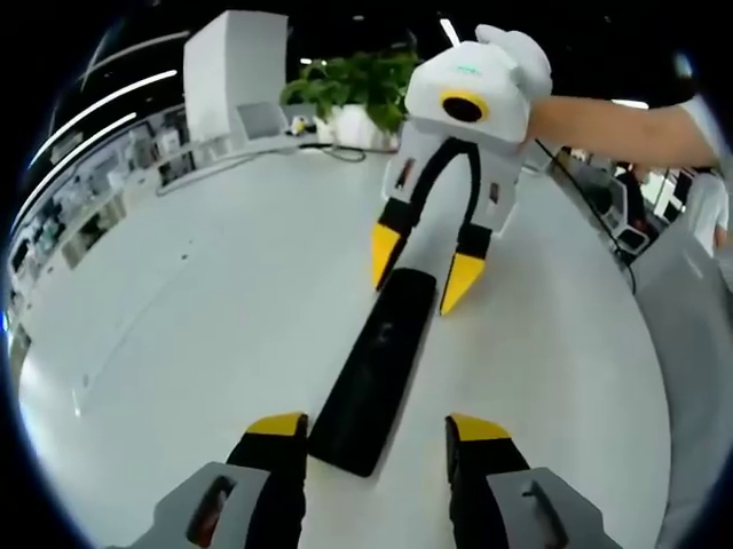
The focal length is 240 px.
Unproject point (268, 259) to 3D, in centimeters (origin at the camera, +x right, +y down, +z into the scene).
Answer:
(-11.3, -3.8, 22.9)

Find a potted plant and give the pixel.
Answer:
(349,86)

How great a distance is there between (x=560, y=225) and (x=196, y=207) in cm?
66.0

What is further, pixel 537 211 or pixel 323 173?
pixel 323 173

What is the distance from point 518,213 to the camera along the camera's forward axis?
0.34 m

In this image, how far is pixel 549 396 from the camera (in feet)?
0.45

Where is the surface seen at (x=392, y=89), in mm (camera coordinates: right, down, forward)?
(28, -462, 400)

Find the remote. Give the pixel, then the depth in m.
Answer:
[372,378], 0.137 m

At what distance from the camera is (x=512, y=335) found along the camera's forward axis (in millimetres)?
174

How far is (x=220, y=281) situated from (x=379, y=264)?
160 millimetres

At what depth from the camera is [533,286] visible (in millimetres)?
215

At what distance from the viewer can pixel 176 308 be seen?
0.18 m

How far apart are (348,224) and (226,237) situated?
0.16 m

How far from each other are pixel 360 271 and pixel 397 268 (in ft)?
0.12

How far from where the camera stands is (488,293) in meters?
0.20

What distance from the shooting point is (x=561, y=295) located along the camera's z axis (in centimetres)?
20.8

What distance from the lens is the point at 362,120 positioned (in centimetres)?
49.4

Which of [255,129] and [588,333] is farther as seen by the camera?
[255,129]

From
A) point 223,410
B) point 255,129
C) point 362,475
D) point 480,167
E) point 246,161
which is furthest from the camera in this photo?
point 255,129
